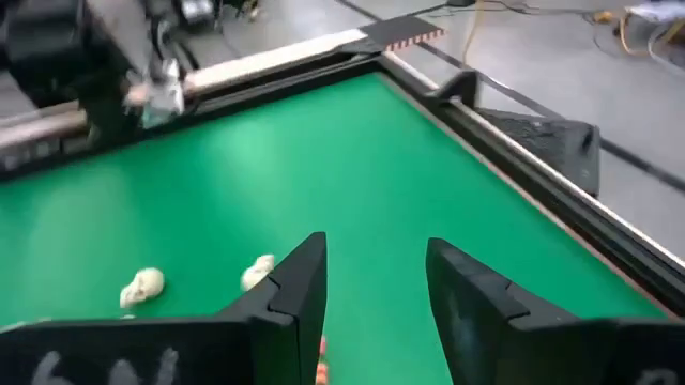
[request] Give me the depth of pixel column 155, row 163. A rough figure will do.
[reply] Approximately 41cm
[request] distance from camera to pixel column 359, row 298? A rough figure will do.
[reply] Approximately 26cm
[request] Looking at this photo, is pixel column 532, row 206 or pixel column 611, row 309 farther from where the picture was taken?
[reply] Pixel column 532, row 206
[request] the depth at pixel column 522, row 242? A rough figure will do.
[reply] Approximately 28cm
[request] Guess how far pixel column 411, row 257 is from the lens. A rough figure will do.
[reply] Approximately 28cm
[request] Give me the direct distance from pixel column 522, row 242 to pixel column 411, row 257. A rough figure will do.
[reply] Approximately 9cm
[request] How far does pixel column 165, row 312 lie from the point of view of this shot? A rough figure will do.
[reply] Approximately 27cm
